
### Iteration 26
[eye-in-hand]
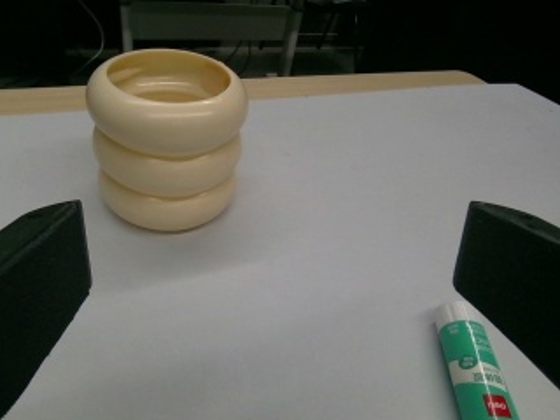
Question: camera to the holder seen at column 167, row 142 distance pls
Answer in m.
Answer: 0.212 m

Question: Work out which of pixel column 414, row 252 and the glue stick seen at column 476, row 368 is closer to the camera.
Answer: the glue stick seen at column 476, row 368

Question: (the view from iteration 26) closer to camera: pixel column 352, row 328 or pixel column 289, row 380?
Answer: pixel column 289, row 380

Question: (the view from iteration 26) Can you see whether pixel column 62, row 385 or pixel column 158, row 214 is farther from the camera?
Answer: pixel column 158, row 214


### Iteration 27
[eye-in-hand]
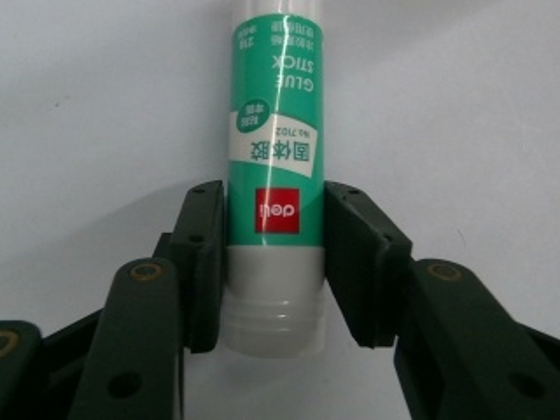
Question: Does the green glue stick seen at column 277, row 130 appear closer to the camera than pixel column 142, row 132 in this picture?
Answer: yes

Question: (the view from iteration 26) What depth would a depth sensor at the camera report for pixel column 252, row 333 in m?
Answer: 0.226 m

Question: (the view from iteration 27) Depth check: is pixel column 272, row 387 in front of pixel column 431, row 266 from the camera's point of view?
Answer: no


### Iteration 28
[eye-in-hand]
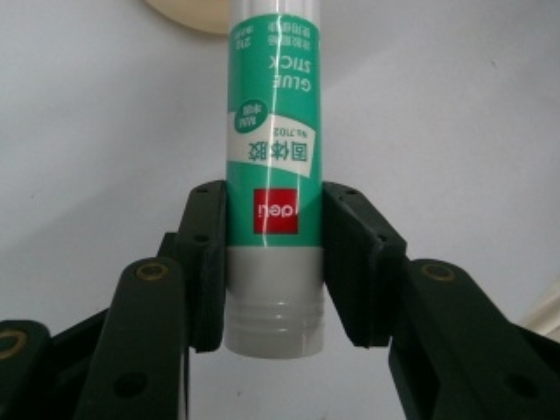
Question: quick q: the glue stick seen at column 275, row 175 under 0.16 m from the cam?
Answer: yes

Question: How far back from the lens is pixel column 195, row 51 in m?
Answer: 0.179 m

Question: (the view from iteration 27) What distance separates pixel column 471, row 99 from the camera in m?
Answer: 0.135 m

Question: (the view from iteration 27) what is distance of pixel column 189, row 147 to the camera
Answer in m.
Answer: 0.111 m

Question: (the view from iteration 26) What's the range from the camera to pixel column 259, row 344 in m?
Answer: 0.222 m

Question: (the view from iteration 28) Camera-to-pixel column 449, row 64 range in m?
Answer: 0.229 m

